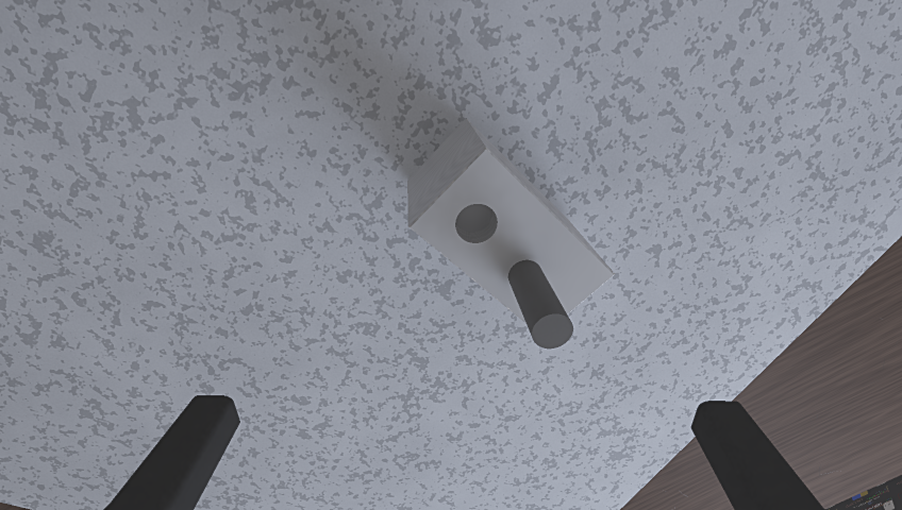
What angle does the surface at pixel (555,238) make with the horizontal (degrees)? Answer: 0
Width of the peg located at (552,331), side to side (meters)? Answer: 0.011
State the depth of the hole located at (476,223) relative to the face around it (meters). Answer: 0.009
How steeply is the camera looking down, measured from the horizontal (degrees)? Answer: 64
